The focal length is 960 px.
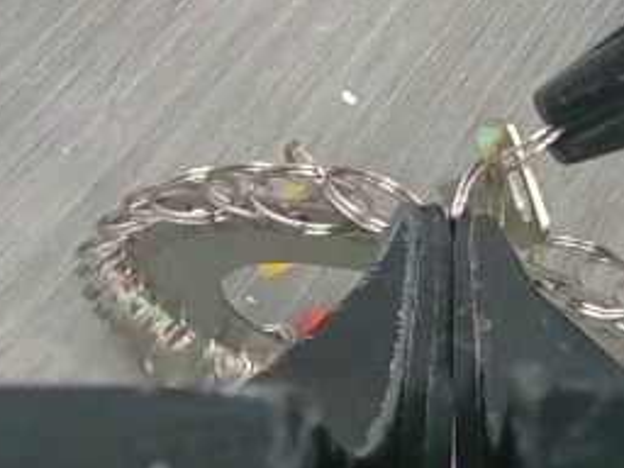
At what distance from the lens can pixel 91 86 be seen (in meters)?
0.33

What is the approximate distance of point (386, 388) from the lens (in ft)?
0.27

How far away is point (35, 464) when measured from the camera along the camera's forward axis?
0.118 ft

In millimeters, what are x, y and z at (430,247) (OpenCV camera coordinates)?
(15, 2, 124)

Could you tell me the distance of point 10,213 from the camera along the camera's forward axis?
0.32 m

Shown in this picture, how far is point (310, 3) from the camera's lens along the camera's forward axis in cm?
35.2

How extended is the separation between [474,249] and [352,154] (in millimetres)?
215

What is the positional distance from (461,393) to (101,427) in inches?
1.94

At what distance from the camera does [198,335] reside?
0.918 ft

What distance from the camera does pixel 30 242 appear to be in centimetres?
31.4

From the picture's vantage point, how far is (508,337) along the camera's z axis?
9.2 cm

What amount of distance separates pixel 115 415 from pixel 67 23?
0.32m

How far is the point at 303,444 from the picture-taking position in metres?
0.04

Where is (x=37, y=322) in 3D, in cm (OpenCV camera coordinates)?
(-8.0, 2.5, 30.6)

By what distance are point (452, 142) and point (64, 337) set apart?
0.462ft

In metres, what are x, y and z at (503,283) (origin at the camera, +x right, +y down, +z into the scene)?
(0.022, 0.006, 0.107)

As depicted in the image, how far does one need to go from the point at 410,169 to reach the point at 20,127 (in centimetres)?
12.8
